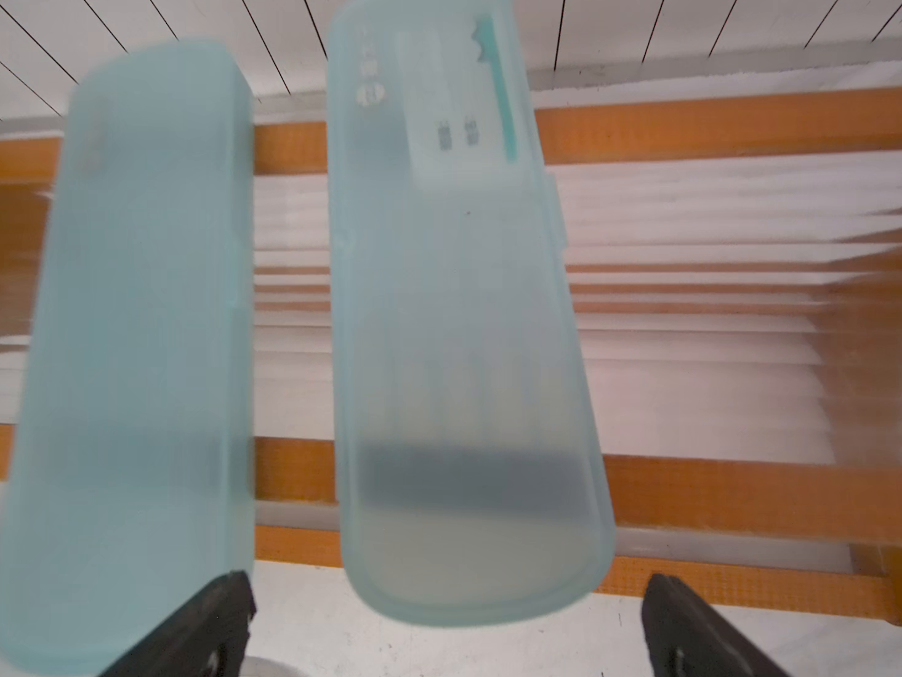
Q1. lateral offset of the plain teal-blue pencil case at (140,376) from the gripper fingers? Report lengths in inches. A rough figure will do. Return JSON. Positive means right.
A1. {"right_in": -4}

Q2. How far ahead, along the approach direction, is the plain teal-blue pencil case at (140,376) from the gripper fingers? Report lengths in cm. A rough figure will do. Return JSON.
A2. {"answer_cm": 5}

